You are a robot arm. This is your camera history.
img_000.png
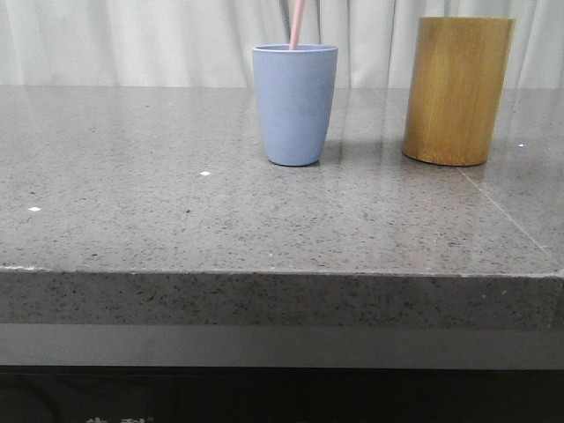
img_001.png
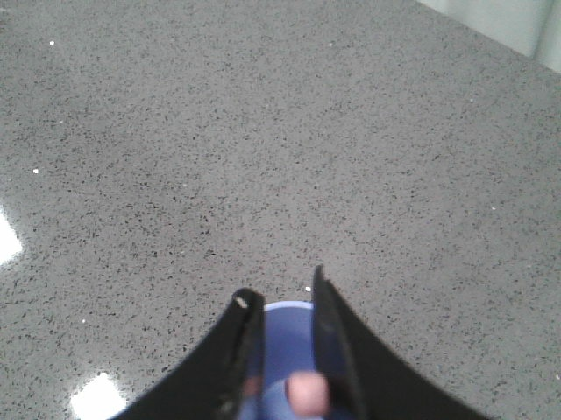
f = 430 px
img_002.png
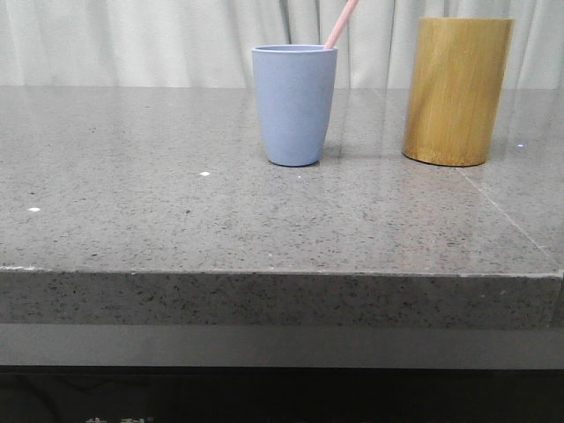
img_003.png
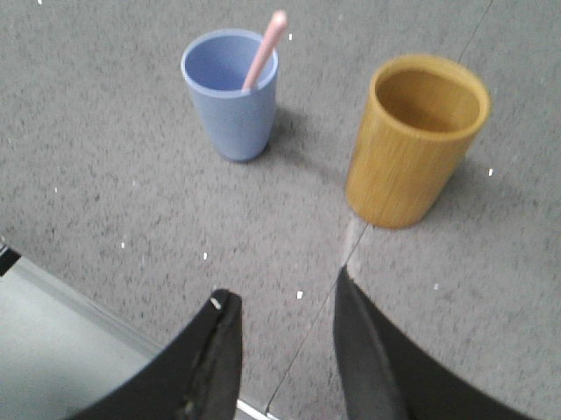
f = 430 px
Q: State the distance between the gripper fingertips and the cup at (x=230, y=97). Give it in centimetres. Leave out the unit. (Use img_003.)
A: 24.6
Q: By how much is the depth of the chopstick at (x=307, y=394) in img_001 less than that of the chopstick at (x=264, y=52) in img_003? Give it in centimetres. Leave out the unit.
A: 17.0
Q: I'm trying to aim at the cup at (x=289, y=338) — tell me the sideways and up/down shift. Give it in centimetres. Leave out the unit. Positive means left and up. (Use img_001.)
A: [-0.3, -8.3]
